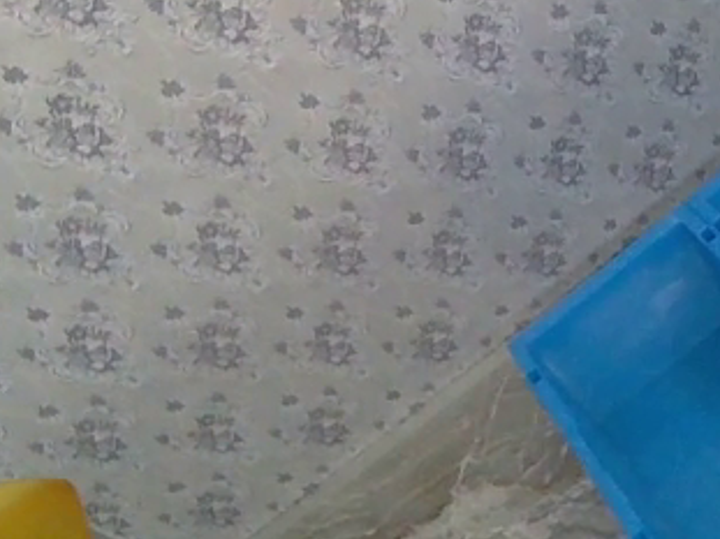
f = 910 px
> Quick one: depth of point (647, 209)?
Roughly 74.3 cm.
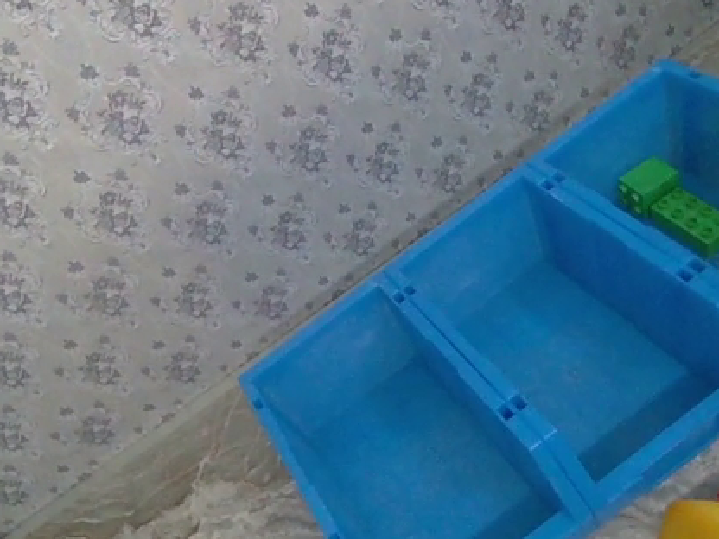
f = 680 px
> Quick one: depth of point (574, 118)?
Roughly 77.5 cm.
